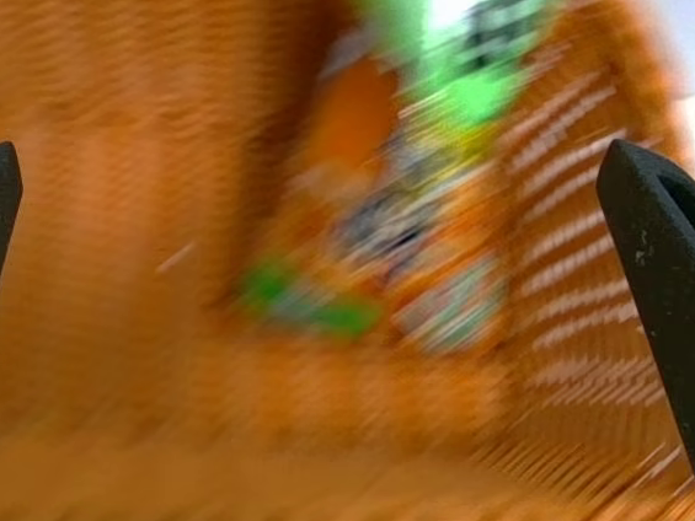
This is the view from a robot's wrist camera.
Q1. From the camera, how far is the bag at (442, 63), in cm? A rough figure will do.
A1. ~21 centimeters

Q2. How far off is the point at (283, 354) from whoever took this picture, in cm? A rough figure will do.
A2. ~29 centimeters

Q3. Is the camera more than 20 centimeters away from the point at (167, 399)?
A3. Yep

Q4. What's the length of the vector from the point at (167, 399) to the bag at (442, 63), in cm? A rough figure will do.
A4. ~15 centimeters

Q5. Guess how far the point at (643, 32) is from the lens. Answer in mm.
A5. ~282 millimeters

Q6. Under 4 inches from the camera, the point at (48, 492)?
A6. Nope

